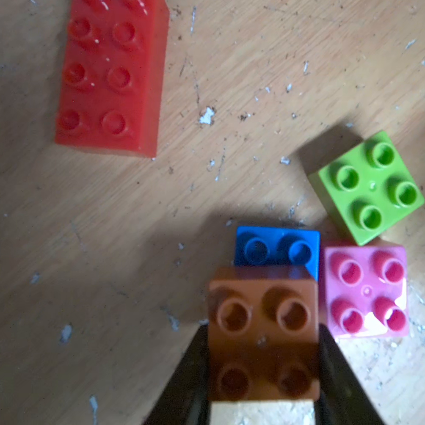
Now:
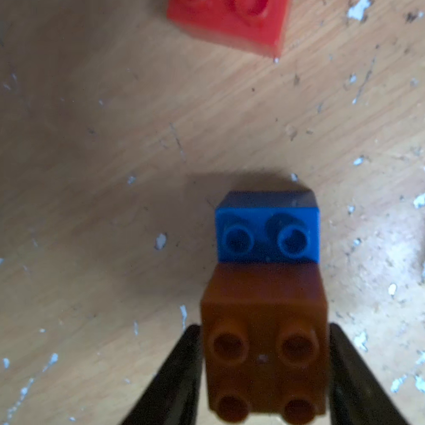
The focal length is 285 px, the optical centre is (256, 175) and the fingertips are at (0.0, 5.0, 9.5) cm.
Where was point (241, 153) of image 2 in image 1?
[134, 235]
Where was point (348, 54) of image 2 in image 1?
[205, 147]
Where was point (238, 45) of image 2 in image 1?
[120, 152]
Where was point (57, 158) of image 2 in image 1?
out of view
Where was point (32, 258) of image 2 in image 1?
out of view
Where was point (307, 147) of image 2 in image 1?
[188, 219]
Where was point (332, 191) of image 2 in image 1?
[213, 251]
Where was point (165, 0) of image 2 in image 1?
[54, 131]
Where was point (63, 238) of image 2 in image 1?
out of view
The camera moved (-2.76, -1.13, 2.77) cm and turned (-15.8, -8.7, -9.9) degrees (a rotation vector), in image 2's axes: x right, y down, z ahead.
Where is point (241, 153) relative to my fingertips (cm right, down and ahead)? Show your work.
Same point in image 1: (134, 235)
Lens distortion: small
With the camera's turn undone = (134, 235) rotated by (15.8, 8.7, 9.9) degrees = (182, 138)
Parallax in x = 182 - 241 = -59 px
Pixels from centre = 182 - 256 = -74 px
Depth = (focal length * move right - pixels from centre * move ahead) / parallax = (285 * (-2.76) - (-74) * 2.77) / (-59) = (-786.6 - (-204.98)) / (-59) = -581.62 / (-59) = 9.9 cm
Right of the camera = (x - centre x) * depth / focal length = (241 - 256) * 9.9 / 285 = -0.5 cm
Down from the camera = (y - centre y) * depth / focal length = (153 - 175) * 9.9 / 285 = -0.8 cm
Offset = (right, down, depth) - fingertips = (-0.5, -0.8, 9.9) - (0.0, 5.0, 9.5) = (-0.5, -5.8, 0.4) cm
Between the fingers? no
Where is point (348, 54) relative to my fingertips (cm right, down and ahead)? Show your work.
Same point in image 1: (205, 147)
Lens distortion: small
With the camera's turn undone = (205, 147) rotated by (15.8, 8.7, 9.9) degrees = (260, 59)
Parallax in x = 260 - 348 = -88 px
Pixels from centre = 260 - 256 = 4 px
Depth = (focal length * move right - pixels from centre * move ahead) / parallax = (285 * (-2.76) - 4 * 2.77) / (-88) = (-786.6 - 11.08) / (-88) = -797.68 / (-88) = 9.1 cm
Right of the camera: about 2.9 cm
Down from the camera: about -3.6 cm
Offset = (right, down, depth) - fingertips = (2.9, -3.6, 9.1) - (0.0, 5.0, 9.5) = (2.9, -8.6, -0.4) cm
Between the fingers? no
